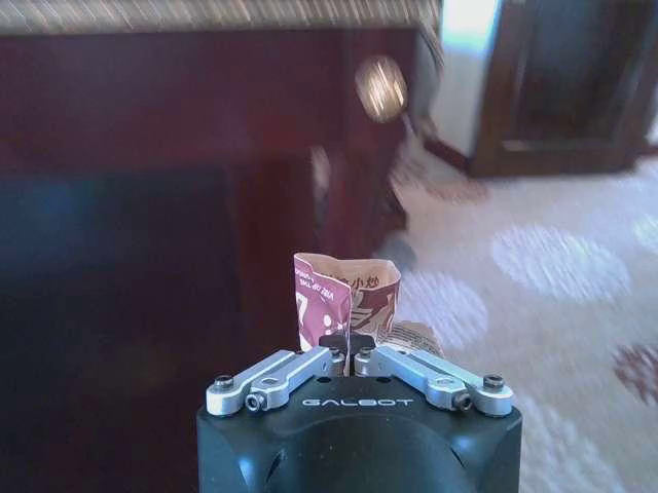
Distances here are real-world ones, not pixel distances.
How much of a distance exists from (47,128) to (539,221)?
168.1cm

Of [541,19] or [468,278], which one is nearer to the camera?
[468,278]

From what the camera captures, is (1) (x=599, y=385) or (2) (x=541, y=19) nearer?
(1) (x=599, y=385)

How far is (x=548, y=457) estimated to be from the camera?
78.9 cm

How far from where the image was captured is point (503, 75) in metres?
1.726

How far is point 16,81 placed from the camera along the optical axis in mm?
279

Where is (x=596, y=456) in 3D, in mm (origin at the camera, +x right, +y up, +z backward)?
(539, -412, -790)

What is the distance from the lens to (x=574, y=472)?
763 mm

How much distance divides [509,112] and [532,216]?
517 millimetres

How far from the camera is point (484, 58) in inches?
69.24

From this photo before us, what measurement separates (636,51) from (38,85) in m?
2.215

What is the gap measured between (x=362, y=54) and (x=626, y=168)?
7.382ft

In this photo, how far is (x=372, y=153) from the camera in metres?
0.403

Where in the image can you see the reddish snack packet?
(346, 300)

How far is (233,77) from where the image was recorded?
318 mm

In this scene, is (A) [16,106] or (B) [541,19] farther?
(B) [541,19]

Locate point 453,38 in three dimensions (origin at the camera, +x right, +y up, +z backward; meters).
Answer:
(0.637, 1.041, -1.970)

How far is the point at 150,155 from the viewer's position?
1.088 ft
